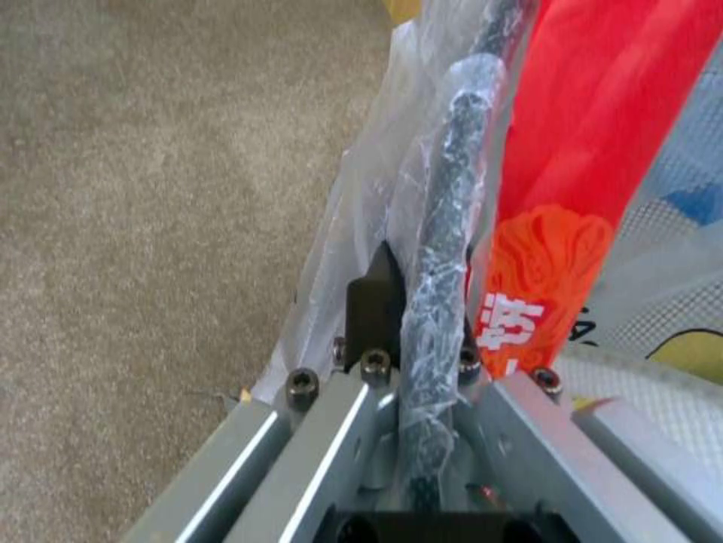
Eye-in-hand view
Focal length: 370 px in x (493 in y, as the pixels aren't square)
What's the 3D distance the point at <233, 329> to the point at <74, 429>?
About 141 mm.
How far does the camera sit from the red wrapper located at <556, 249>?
About 103 mm.
